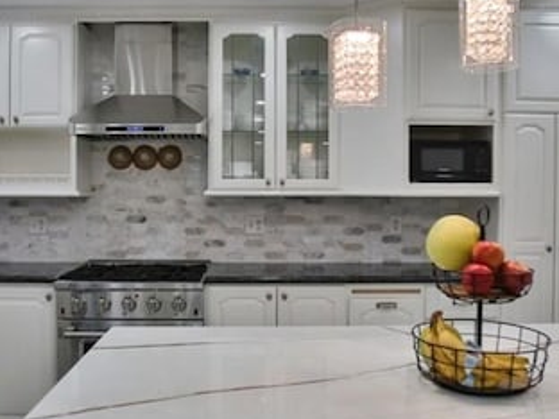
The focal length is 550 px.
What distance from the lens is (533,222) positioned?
10.1ft

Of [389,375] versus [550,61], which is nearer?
[389,375]

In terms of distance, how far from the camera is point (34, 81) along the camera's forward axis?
3.26 metres

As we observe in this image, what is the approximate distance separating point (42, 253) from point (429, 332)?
2874 mm

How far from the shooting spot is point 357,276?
2.99 metres

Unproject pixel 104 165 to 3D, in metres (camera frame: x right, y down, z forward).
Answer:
(-1.10, -0.27, 3.54)

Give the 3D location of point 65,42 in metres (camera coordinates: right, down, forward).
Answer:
(-1.24, -0.97, 3.26)

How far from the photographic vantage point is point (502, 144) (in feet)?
10.2

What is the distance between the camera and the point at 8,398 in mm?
2974

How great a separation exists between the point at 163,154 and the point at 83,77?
0.66m

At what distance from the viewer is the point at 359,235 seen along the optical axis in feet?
11.5

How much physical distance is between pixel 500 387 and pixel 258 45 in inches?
99.3

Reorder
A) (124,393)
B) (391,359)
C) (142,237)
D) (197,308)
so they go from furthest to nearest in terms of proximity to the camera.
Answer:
(142,237), (197,308), (391,359), (124,393)

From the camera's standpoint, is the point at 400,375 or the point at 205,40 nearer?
the point at 400,375

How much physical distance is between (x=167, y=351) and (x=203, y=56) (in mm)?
2406

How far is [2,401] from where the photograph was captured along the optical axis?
2.97 m

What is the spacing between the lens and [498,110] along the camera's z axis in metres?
3.10

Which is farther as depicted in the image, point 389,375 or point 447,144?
point 447,144

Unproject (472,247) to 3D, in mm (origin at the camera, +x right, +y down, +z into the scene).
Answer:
(438, 89, 1253)

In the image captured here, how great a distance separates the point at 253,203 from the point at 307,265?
20.8 inches

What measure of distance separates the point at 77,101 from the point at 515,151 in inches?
99.6

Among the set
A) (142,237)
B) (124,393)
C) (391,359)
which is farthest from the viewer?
(142,237)

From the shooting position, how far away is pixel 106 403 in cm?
116
